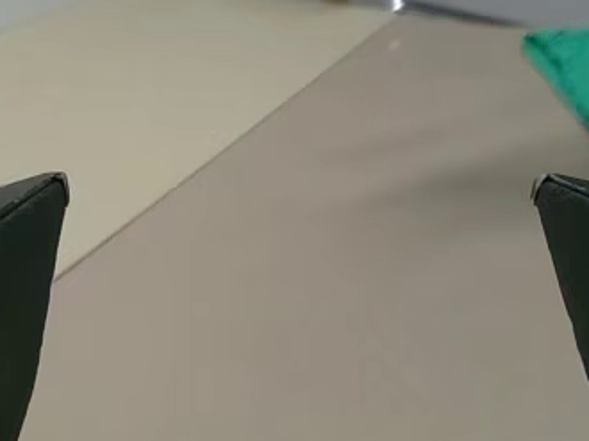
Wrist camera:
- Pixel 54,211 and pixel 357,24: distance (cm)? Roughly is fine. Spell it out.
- seventy-two centimetres
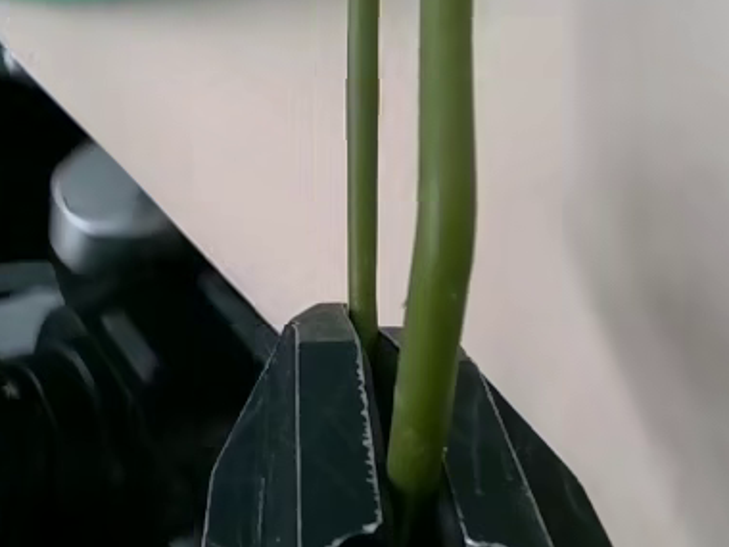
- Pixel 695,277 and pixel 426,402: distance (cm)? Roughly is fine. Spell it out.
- eight centimetres
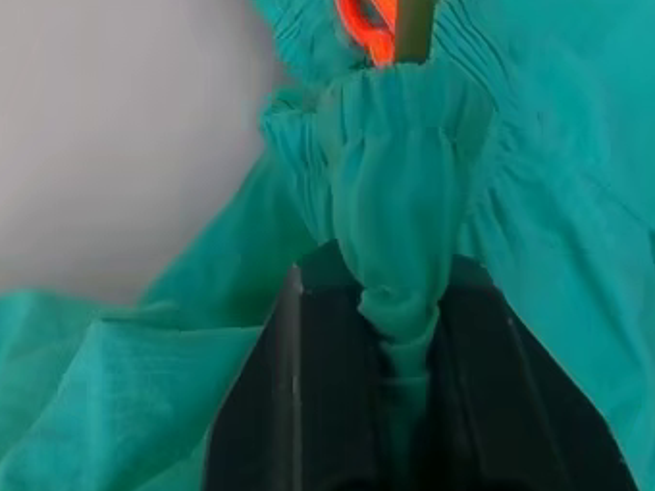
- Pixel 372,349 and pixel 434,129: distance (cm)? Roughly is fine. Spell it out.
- two centimetres
